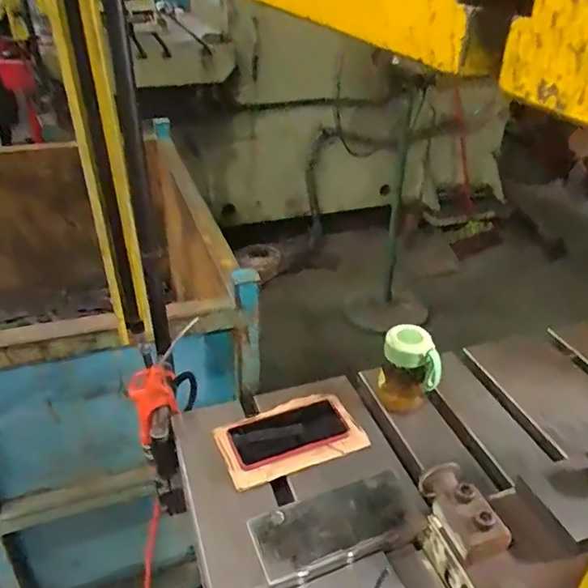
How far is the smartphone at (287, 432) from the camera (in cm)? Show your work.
Edge pixels: (234, 448), (340, 414)
Physical span across the line of sight ≈ 15.8 cm
Span in pixels = √((340 - 234)² + (448 - 414)²) = 111 px
Focal length ≈ 560 px
Depth = focal length × physical span / span in pixels = 560 × 15.8 / 111 = 79.7 cm
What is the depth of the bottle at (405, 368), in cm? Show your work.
Edge pixels: (408, 324), (408, 413)
Physical span across the line of sight ≈ 13.3 cm
Span in pixels = 413 - 324 = 89 px
Depth = focal length × physical span / span in pixels = 560 × 13.3 / 89 = 83.7 cm
